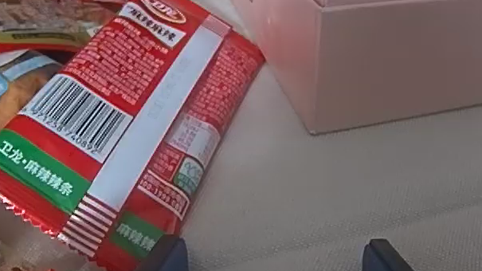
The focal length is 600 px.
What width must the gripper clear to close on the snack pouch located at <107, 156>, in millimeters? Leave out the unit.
56
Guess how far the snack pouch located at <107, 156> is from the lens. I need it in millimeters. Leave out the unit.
171
